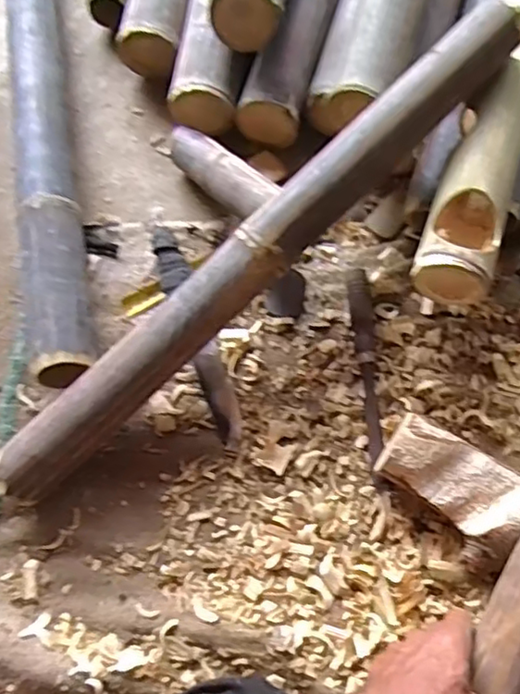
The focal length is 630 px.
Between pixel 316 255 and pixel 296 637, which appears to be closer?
pixel 296 637

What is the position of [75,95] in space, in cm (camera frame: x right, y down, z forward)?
(-22.5, -30.9, 82.6)

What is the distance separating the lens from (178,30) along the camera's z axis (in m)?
0.78

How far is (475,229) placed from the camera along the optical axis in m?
0.64

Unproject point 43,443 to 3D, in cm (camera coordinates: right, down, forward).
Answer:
(-19.6, 8.9, 59.5)

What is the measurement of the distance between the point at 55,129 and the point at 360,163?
0.35 metres

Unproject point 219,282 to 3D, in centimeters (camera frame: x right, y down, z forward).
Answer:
(-3.6, -5.9, 60.0)

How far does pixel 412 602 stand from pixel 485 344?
276 mm

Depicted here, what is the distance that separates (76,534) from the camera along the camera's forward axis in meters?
0.61

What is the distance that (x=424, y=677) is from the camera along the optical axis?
0.43m

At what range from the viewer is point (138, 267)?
72.8cm

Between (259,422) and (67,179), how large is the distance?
33.6 centimetres

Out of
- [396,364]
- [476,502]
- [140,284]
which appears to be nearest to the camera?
[476,502]

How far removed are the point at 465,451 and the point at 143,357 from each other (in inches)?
12.24

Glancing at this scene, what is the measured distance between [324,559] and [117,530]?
20.0 cm

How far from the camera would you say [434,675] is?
1.411 feet

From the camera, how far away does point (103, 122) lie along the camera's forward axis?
0.81 meters

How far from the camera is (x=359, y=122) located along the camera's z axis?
2.000 feet

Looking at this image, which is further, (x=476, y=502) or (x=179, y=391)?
(x=179, y=391)

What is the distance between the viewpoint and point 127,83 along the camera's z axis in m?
0.84

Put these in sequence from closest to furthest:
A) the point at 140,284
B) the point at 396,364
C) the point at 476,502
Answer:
the point at 476,502
the point at 396,364
the point at 140,284

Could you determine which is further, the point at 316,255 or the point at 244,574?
the point at 316,255

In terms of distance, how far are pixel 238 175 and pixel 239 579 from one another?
40.1 centimetres
